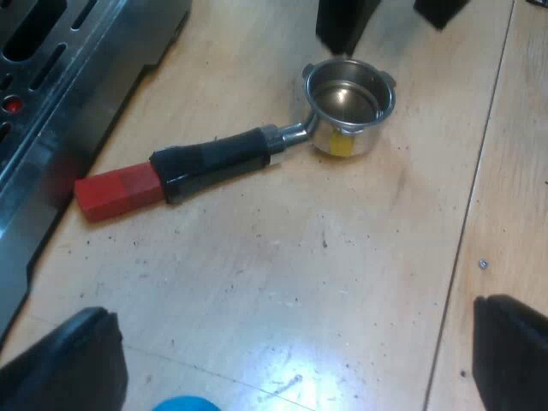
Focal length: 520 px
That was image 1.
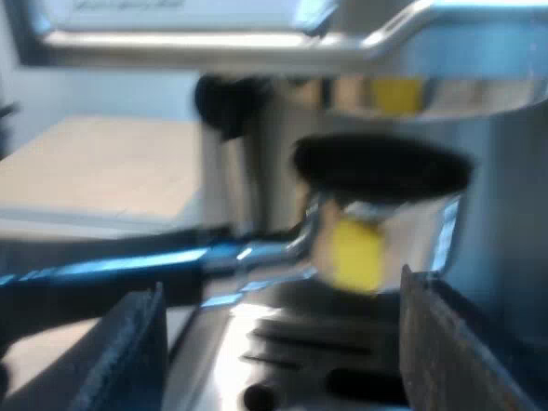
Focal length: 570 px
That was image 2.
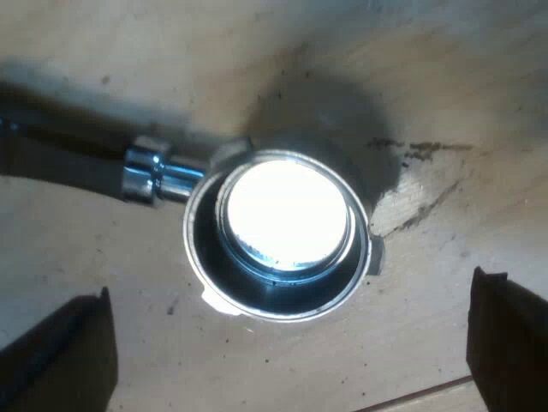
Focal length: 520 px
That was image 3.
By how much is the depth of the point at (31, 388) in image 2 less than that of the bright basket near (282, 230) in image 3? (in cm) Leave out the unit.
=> 10.4
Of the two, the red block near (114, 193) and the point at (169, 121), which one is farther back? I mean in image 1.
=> point at (169, 121)
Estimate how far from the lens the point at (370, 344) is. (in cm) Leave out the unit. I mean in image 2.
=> 28.5
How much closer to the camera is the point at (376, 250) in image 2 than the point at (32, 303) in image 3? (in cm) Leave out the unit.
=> 8.8
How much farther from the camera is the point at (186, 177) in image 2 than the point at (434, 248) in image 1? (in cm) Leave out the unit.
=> 23.9
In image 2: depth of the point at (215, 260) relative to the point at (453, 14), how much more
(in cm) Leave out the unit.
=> 6.6
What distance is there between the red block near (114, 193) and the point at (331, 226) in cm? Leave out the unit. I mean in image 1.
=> 13.3
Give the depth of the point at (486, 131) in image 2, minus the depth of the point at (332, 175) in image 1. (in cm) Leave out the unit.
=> -11.1
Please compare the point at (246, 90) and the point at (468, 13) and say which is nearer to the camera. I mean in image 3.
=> point at (468, 13)
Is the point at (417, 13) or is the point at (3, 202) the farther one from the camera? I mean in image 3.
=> point at (3, 202)
